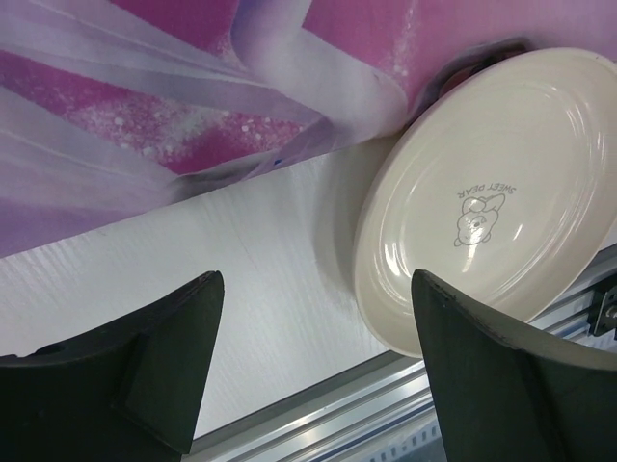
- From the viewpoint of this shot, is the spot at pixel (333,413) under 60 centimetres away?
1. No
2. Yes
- 2.
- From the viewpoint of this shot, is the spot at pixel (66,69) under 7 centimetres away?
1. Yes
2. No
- 2.
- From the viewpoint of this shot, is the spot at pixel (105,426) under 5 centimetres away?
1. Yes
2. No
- 2.
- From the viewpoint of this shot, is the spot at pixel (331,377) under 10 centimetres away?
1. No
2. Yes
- 1.
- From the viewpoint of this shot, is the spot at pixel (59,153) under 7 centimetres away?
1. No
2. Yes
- 1.
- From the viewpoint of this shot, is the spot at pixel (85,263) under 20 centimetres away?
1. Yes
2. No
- 1.
